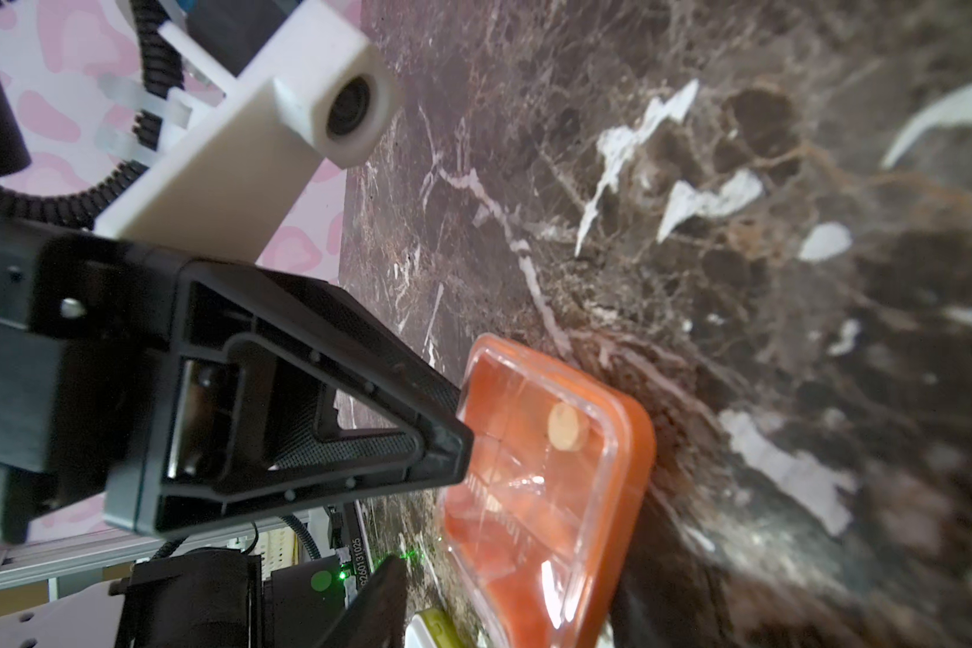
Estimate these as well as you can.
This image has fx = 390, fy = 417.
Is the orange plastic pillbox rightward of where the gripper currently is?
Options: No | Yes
Yes
